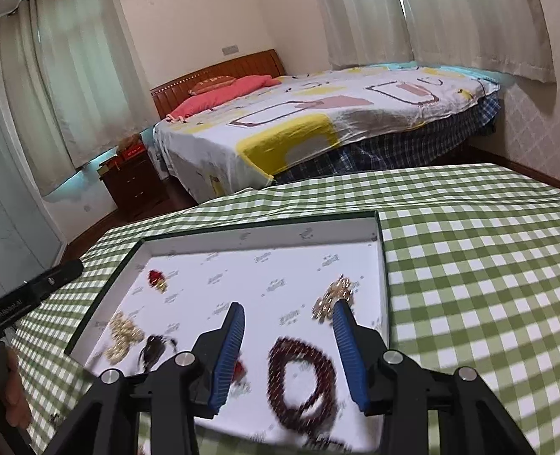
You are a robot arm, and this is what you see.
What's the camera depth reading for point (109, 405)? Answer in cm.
4.9 cm.
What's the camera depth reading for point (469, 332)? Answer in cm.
14.7 cm.
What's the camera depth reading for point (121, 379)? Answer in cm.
6.0 cm.
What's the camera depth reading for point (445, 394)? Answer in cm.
5.5 cm.
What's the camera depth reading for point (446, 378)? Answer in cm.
6.2 cm.
